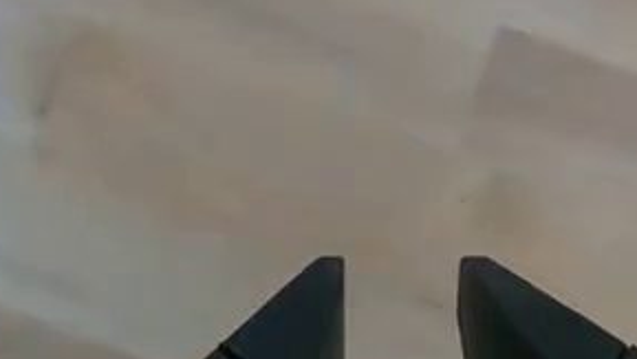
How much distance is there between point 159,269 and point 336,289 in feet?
0.436

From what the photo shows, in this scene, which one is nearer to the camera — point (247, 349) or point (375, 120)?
point (247, 349)

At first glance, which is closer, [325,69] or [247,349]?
[247,349]

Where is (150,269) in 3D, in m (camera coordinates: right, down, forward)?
(-0.049, 0.027, 0.213)

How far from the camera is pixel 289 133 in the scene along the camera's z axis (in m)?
0.217

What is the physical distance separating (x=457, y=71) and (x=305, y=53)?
0.047 m

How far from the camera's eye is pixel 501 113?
213 millimetres

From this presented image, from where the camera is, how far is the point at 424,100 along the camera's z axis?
0.705ft

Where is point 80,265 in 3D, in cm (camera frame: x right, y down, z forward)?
(-6.9, 2.5, 21.3)

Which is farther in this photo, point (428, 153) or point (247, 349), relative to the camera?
point (428, 153)

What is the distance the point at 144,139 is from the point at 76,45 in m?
0.036

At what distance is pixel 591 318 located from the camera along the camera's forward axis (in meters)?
0.206

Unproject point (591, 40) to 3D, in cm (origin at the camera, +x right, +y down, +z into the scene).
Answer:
(8.4, -4.3, 21.5)

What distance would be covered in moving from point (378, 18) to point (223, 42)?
48 millimetres

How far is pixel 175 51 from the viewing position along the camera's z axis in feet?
0.727

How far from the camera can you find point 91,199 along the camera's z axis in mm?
215

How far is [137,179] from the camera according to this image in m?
0.217

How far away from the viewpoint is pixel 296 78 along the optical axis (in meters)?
0.219

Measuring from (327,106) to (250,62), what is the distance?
0.027 meters

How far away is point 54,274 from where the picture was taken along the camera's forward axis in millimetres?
213

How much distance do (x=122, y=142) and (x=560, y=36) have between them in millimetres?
137
